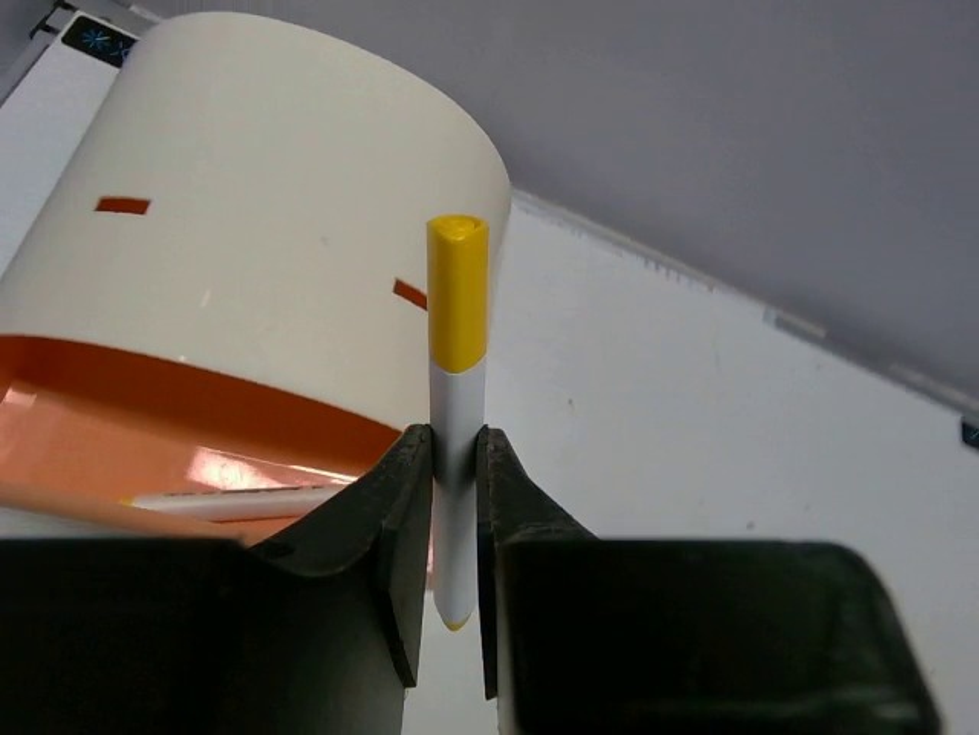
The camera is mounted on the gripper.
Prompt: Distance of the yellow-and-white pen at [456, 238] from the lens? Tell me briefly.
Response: Measured from the camera, the yellow-and-white pen at [456, 238] is 4 inches away.

